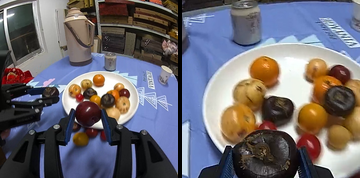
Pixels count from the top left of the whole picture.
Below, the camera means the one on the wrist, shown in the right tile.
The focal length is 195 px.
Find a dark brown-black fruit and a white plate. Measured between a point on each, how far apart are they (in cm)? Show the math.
Dark brown-black fruit: pixel (265, 160), depth ≈ 10.6 cm
White plate: pixel (291, 51), depth ≈ 34.6 cm
Offset in the image plane ≈ 13.4 cm
Depth offset = 34.6 - 10.6 = 24.0 cm
Distance = √(offset in the image plane² + depth offset²) = √(13.4² + 24.0²) = 27.5 cm
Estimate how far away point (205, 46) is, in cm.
42.6
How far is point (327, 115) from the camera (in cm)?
23.1
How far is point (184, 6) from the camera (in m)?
1.184
